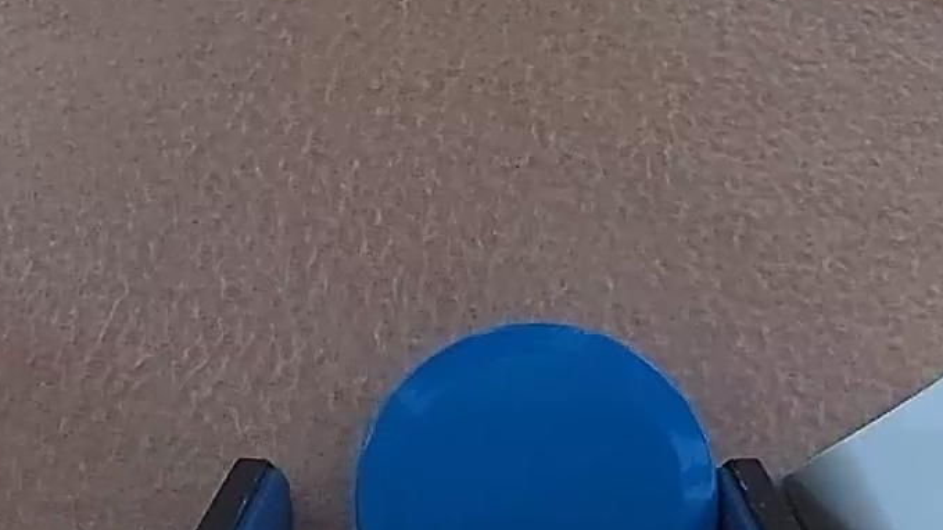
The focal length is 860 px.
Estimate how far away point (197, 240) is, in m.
0.141
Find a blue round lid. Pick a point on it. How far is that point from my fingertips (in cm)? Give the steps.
Where the fingertips would meet: at (500, 493), depth ≈ 12.9 cm
Blue round lid: at (540, 508), depth ≈ 10.5 cm
Ahead = object depth - fingertip depth = 10.5 - 12.9 = -2.4 cm
Right of the fingertips ≈ 0.5 cm
Down from the fingertips ≈ -0.5 cm
Distance = sqrt(ahead^2 + right^2 + down^2) = sqrt((-2.4)^2 + 0.5^2 + (-0.5)^2) = 2.5 cm
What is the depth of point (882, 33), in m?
0.157
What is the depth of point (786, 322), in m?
0.133
